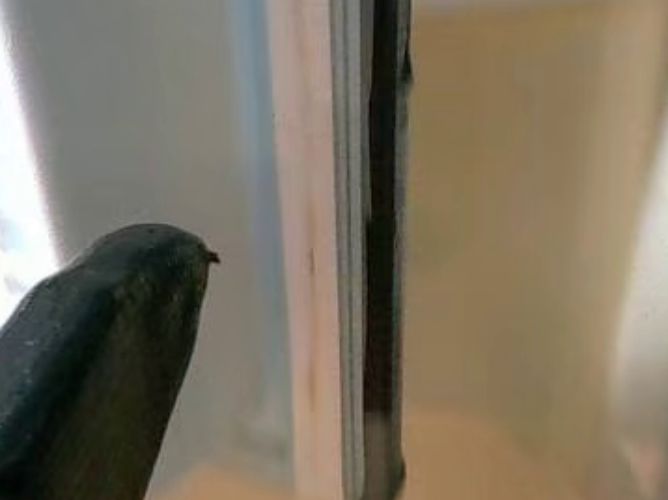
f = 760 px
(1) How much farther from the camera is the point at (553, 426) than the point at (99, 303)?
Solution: approx. 0.764 m
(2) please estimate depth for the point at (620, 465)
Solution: approx. 0.806 m
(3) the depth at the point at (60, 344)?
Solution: approx. 0.069 m
